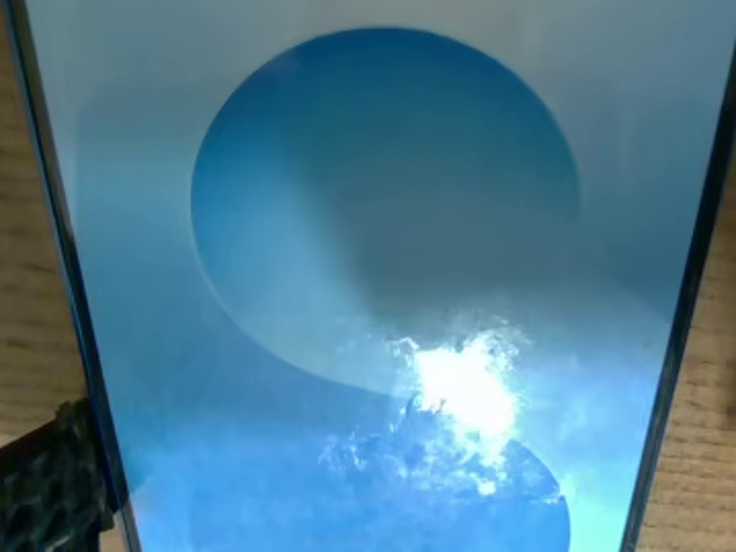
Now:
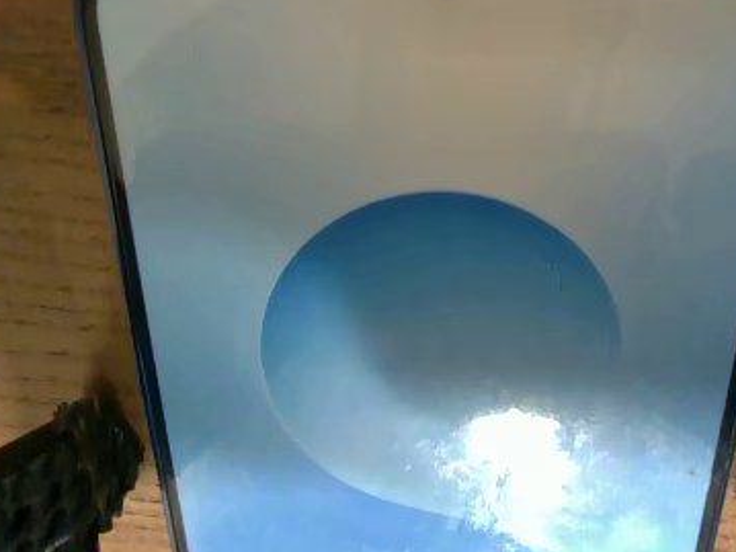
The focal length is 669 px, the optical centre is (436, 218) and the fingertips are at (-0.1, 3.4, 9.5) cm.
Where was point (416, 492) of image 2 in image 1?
[360, 370]
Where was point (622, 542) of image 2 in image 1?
[574, 421]
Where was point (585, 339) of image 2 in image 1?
[547, 207]
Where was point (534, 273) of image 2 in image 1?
[492, 128]
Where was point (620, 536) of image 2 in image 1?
[572, 414]
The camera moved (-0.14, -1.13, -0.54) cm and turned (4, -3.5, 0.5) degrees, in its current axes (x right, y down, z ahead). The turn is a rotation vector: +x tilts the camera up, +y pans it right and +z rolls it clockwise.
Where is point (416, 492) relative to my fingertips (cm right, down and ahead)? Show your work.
In image 1: (360, 370)
Lens distortion: small
Corrected for the turn = (360, 370) rotated by (-4, 3.5, -0.5) degrees = (402, 420)
Shift in y = 420 − 492 = -72 px
Pixels from centre = 420 − 218 = 202 px
Depth = (focal length × move down − pixels from centre × move ahead) ÷ shift = (669 × (-1.13) − 202 × (-0.54)) ÷ (-72) = (-755.97 − (-109.08)) ÷ (-72) = -646.89 ÷ (-72) = 9.0 cm
Right of the camera = (x − centre x) × depth ÷ focal length = (416 − 436) × 9.0 ÷ 669 = -0.3 cm
Down from the camera = (y − centre y) × depth ÷ focal length = (492 − 218) × 9.0 ÷ 669 = 3.7 cm
From the fingertips = (right, down, depth) − fingertips = (-0.3, 3.7, 9.0) − (-0.1, 3.4, 9.5) = (-0.2, 0.3, -0.5) cm
Between the fingers? yes
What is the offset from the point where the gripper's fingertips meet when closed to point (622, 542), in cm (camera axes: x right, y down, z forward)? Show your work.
In image 1: (574, 421)
Lens distortion: small
Corrected for the turn = (574, 421) rotated by (-4, 3.5, -0.5) degrees = (623, 475)
Shift in y = 475 − 542 = -67 px
Pixels from centre = 475 − 218 = 257 px
Depth = (focal length × move down − pixels from centre × move ahead) ÷ shift = (669 × (-1.13) − 257 × (-0.54)) ÷ (-67) = (-755.97 − (-138.78)) ÷ (-67) = -617.19 ÷ (-67) = 9.2 cm
Right of the camera = (x − centre x) × depth ÷ focal length = (622 − 436) × 9.2 ÷ 669 = 2.6 cm
Down from the camera = (y − centre y) × depth ÷ focal length = (542 − 218) × 9.2 ÷ 669 = 4.5 cm
From the fingertips = (right, down, depth) − fingertips = (2.6, 4.5, 9.2) − (-0.1, 3.4, 9.5) = (2.7, 1.1, -0.3) cm
Between the fingers? maybe
